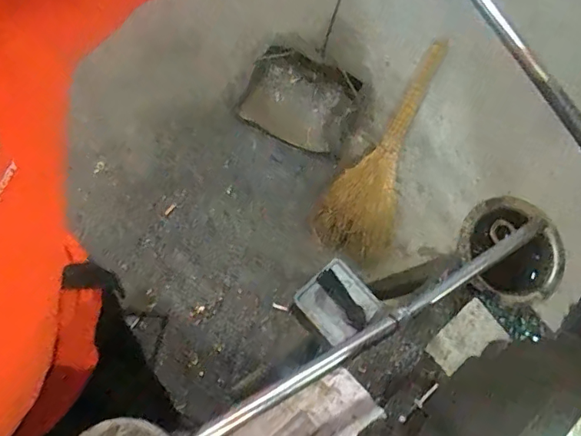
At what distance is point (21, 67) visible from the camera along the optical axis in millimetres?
259

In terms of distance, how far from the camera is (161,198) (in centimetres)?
137.5

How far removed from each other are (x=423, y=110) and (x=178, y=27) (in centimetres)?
83.7

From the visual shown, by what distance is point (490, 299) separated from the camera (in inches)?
25.36

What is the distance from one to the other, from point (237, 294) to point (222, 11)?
0.887 metres

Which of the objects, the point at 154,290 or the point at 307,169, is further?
the point at 307,169

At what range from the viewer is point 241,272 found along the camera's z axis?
1.371 m

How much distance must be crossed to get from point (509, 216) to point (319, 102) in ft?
3.131

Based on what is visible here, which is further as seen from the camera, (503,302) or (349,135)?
(349,135)

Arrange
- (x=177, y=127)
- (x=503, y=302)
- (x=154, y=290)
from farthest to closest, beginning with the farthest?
1. (x=177, y=127)
2. (x=154, y=290)
3. (x=503, y=302)

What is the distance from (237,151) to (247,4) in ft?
1.521

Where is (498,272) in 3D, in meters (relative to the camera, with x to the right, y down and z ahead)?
(0.289, 0.075, 0.682)

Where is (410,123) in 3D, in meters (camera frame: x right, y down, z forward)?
(0.367, -0.292, 1.506)

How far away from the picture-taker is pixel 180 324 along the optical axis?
50.82 inches

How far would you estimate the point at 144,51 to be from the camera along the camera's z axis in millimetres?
1390

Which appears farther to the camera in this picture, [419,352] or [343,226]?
[343,226]

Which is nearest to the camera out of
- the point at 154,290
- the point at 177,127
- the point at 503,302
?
the point at 503,302

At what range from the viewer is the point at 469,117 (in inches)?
63.02

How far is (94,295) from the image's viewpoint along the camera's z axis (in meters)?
0.579

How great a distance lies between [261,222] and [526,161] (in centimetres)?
85.3

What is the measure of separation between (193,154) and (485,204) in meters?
0.974

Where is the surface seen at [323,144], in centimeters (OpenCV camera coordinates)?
(9.9, -22.3, 148.7)

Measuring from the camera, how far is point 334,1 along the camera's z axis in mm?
1372
